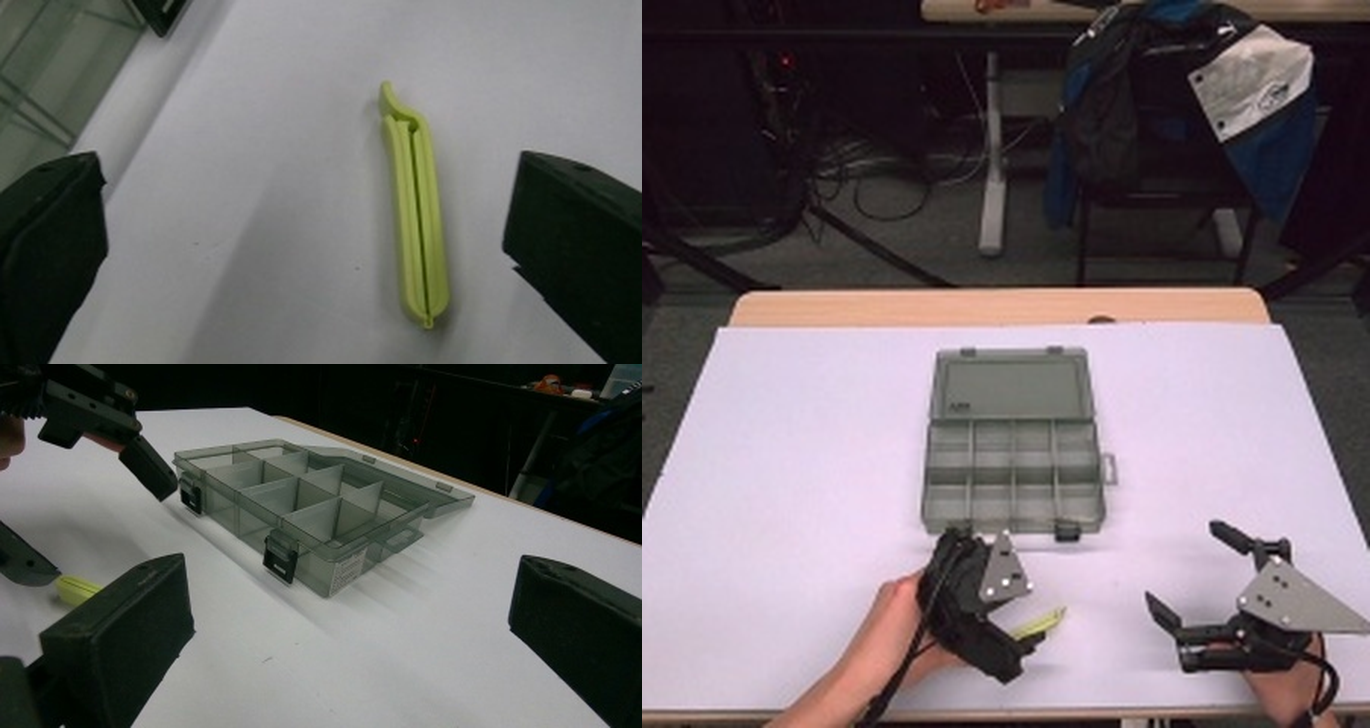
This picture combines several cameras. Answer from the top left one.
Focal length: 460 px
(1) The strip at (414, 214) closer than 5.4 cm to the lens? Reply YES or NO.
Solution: NO
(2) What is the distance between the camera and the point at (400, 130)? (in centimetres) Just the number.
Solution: 12.7
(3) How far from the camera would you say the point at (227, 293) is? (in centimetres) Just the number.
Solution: 12.6
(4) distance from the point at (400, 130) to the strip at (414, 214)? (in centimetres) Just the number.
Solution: 2.4
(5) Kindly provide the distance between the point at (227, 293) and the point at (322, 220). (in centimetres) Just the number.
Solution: 3.4
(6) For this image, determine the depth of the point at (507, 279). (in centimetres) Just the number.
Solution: 12.7
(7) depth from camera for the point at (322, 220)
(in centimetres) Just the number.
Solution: 13.3
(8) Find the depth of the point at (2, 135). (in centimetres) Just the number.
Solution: 11.2
